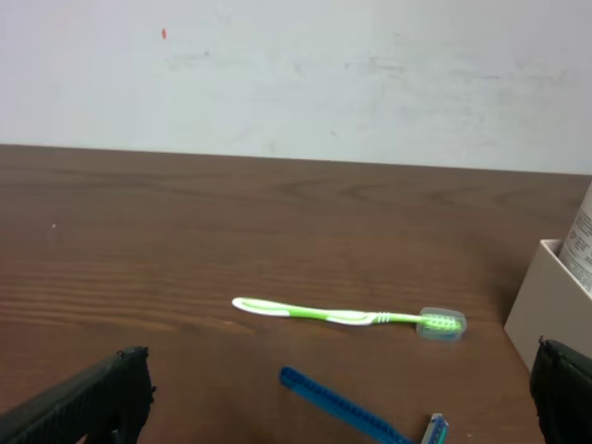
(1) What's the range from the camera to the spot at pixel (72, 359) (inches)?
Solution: 11.9 inches.
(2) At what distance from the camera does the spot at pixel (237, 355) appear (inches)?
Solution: 11.9 inches.
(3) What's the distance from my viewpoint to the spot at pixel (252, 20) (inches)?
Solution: 20.5 inches.
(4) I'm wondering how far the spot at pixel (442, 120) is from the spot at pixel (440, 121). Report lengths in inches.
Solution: 0.1 inches.
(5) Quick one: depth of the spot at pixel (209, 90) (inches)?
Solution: 22.6 inches.
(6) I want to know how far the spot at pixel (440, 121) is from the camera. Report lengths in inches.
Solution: 22.4 inches.
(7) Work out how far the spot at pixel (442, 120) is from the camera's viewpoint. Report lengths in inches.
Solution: 22.4 inches.
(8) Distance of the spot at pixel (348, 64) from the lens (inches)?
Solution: 21.3 inches.
